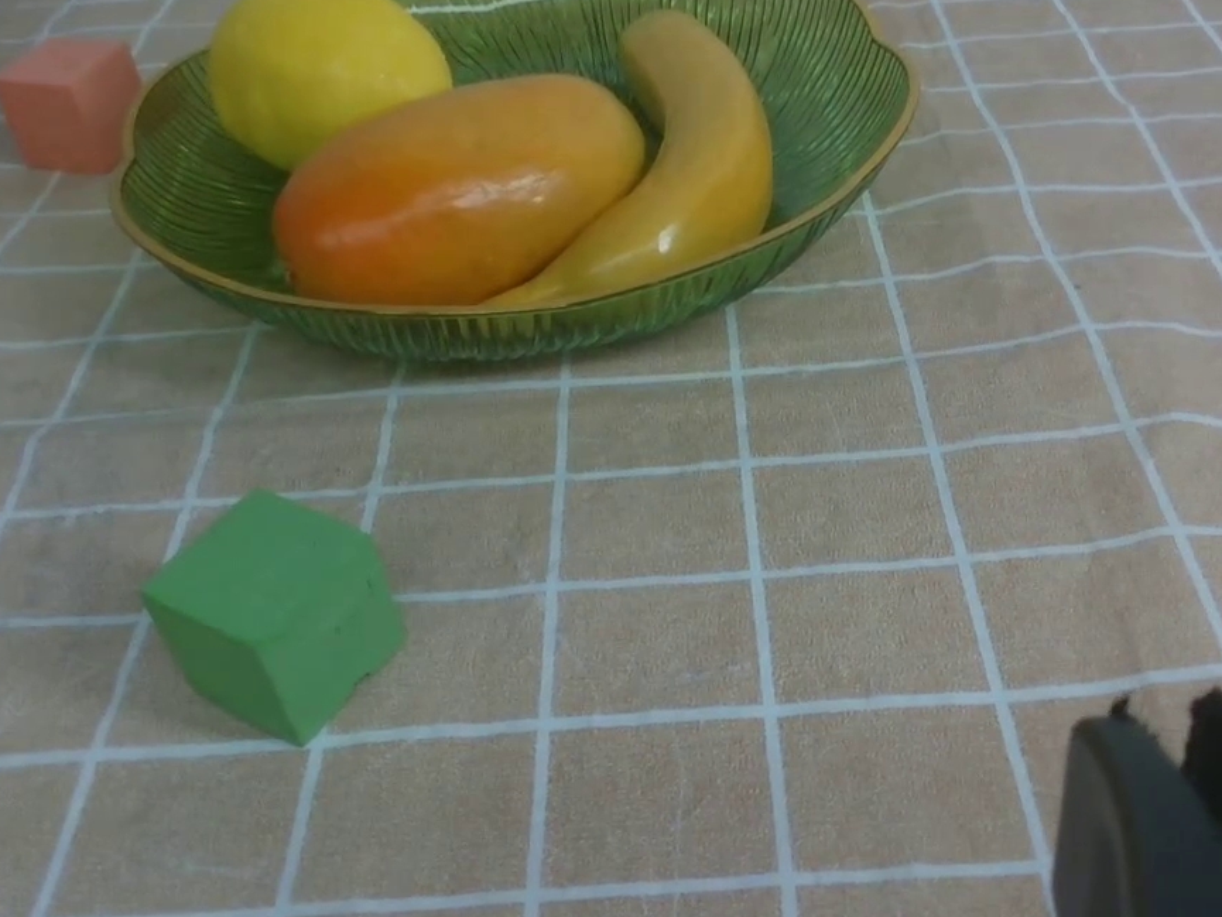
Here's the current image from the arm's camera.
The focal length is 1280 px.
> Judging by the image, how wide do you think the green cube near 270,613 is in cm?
about 5.1 centimetres
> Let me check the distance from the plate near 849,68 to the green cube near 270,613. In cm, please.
about 27.4 centimetres
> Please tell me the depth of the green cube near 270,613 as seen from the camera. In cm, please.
about 25.5 centimetres
